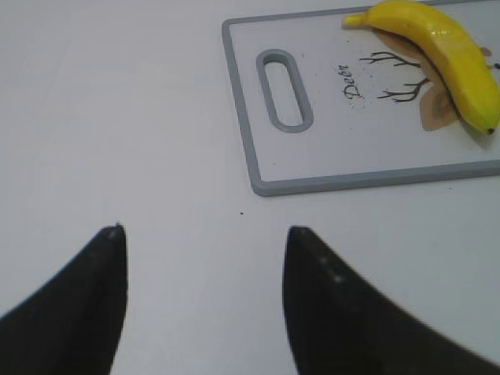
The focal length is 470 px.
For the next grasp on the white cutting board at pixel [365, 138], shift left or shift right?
Right.

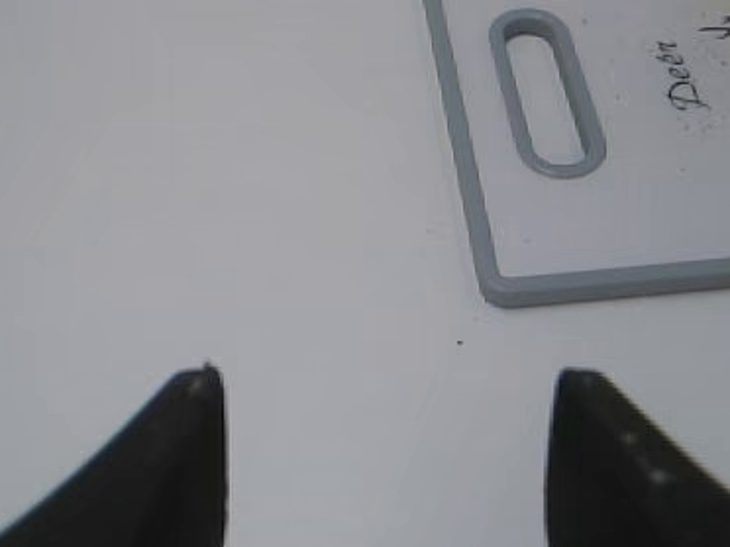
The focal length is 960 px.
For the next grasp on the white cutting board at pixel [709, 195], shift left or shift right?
Right.

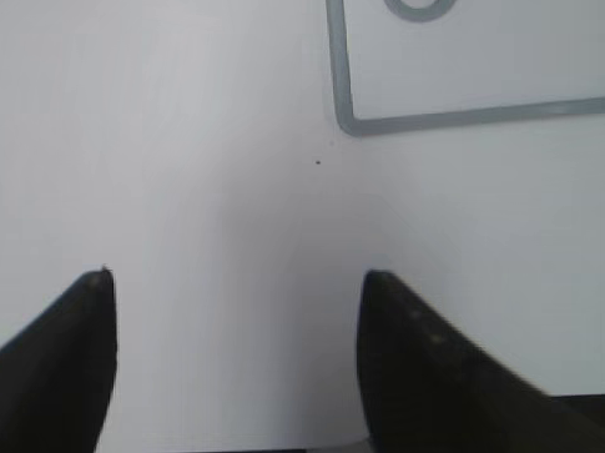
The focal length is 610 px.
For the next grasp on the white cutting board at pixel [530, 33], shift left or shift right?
Right.

